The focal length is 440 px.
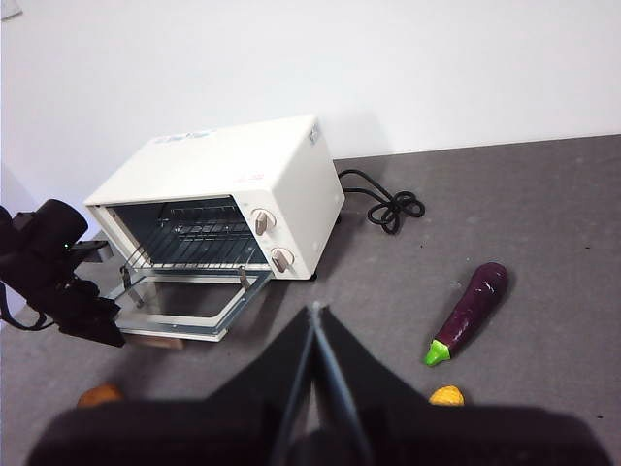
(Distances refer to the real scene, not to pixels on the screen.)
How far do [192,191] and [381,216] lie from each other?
12.86 inches

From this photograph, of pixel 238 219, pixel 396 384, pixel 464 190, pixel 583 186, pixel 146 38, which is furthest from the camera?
pixel 146 38

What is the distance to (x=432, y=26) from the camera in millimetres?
737

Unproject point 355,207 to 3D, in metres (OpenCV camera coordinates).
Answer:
(0.070, -0.047, 0.824)

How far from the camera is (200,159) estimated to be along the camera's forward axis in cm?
69.6

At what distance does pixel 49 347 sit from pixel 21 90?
698 millimetres

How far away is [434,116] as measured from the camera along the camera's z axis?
84.5cm

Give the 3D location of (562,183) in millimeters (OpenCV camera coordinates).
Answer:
(389, -77, 701)

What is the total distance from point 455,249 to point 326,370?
60.1 centimetres

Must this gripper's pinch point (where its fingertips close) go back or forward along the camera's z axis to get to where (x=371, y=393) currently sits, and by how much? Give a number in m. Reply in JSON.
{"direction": "back", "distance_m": 0.052}

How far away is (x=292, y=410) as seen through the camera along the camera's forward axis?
0.09 metres

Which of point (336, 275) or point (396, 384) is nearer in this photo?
point (396, 384)

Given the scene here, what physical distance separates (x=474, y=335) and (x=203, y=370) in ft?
1.24

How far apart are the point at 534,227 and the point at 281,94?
551 mm

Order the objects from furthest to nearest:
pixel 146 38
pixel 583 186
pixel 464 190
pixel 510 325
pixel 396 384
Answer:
pixel 146 38
pixel 464 190
pixel 583 186
pixel 510 325
pixel 396 384

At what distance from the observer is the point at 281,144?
650mm

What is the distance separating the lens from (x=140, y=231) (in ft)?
2.58

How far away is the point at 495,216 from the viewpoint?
0.69 m

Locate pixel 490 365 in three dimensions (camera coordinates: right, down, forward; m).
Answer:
(0.200, 0.155, 0.510)

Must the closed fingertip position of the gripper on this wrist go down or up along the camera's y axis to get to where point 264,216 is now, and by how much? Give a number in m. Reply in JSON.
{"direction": "up", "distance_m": 0.048}

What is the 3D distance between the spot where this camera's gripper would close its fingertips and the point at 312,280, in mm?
578

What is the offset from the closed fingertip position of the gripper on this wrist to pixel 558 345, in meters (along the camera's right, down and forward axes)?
(0.275, 0.104, 0.370)

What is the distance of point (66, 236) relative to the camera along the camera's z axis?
1.777 ft

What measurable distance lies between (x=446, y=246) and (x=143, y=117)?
2.591ft

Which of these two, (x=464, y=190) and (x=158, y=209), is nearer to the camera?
(x=464, y=190)

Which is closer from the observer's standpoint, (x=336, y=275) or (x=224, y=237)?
(x=336, y=275)

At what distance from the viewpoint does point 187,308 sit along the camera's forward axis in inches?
29.51
